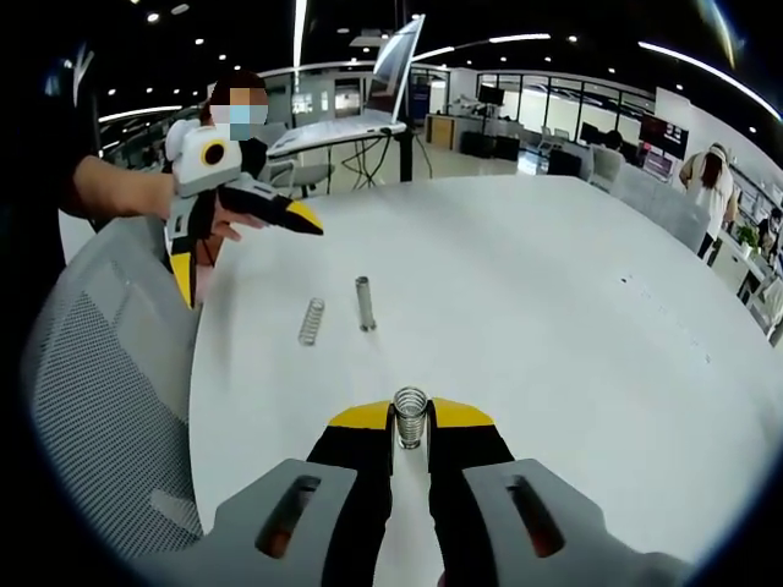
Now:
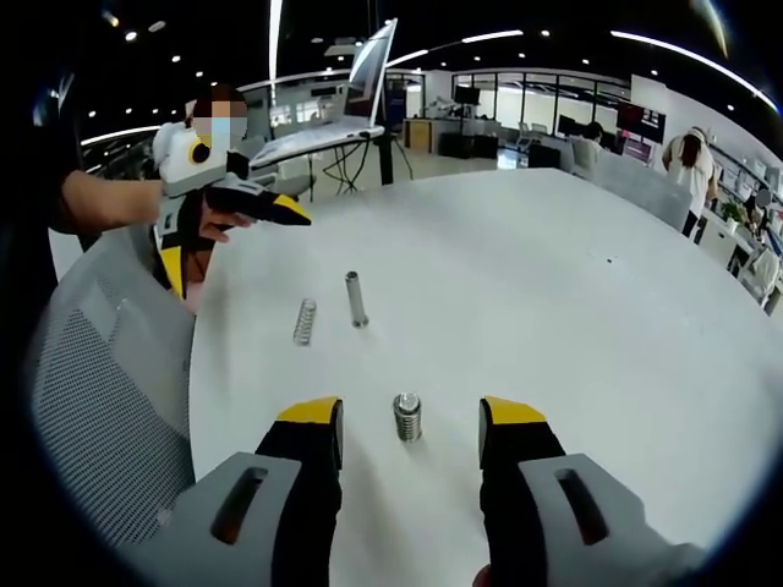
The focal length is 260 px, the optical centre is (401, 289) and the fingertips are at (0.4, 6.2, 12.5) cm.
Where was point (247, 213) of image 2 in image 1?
[260, 216]
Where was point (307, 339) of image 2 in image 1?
[312, 339]
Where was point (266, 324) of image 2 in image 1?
[271, 320]
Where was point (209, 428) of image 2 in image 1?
[210, 418]
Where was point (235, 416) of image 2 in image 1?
[236, 409]
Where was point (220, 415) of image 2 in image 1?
[221, 406]
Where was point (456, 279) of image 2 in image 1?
[468, 288]
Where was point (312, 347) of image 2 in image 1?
[317, 348]
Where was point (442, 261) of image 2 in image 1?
[455, 268]
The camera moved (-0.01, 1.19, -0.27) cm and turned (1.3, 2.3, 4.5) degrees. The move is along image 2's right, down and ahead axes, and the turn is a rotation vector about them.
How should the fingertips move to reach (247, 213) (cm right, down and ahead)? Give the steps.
In image 1: (260, 216)
Lens distortion: too large to triangulate
Depth: about 22.8 cm
Right of the camera: about -16.1 cm
Down from the camera: about -7.9 cm
From the fingertips = (right, down, depth) - fingertips = (-16.1, -7.9, 22.8) - (0.4, 6.2, 12.5) = (-16.5, -14.1, 10.3) cm
Between the fingers? no
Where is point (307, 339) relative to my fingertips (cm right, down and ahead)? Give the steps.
In image 1: (312, 339)
Lens distortion: small
With the camera's turn undone = (312, 339) rotated by (-1.3, -2.3, -4.5) degrees = (304, 353)
Disparity in y = 353 - 339 = 14 px
Pixels from centre = 353 - 289 = 64 px
Depth = (focal length * move down - pixels from centre * move ahead) / disparity = (260 * 1.19 - 64 * (-0.27)) / 14 = (309.4 - (-17.28)) / 14 = 326.68 / 14 = 23.3 cm
Right of the camera: about -9.0 cm
Down from the camera: about 4.8 cm
From the fingertips = (right, down, depth) - fingertips = (-9.0, 4.8, 23.3) - (0.4, 6.2, 12.5) = (-9.4, -1.4, 10.8) cm
Between the fingers? no
